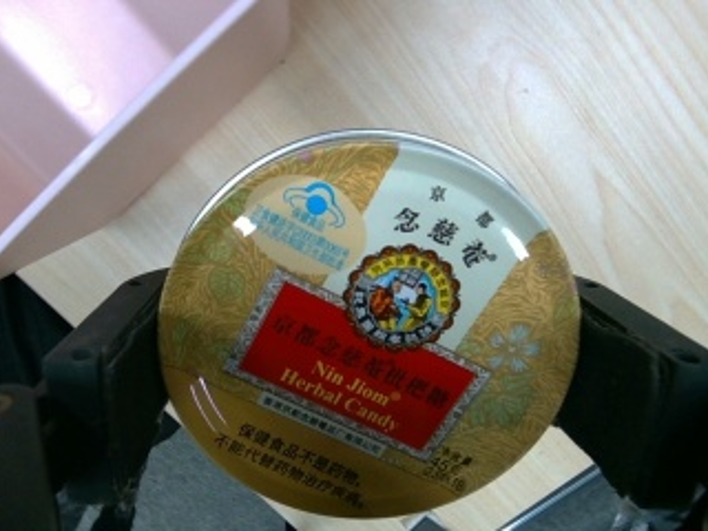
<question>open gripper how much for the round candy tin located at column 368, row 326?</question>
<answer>about 6.0 centimetres</answer>
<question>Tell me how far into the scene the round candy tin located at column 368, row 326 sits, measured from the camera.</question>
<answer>about 6.9 centimetres</answer>
